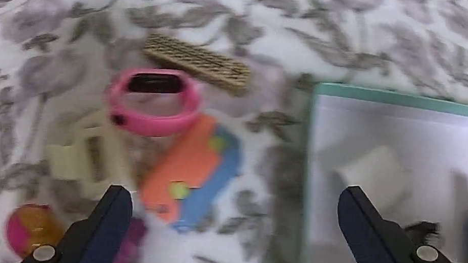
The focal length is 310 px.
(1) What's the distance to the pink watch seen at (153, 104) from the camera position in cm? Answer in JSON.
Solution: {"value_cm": 22.3}
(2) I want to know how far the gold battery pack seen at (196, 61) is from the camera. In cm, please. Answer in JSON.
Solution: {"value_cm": 22.5}
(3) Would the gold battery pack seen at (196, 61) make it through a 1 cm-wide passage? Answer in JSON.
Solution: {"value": false}
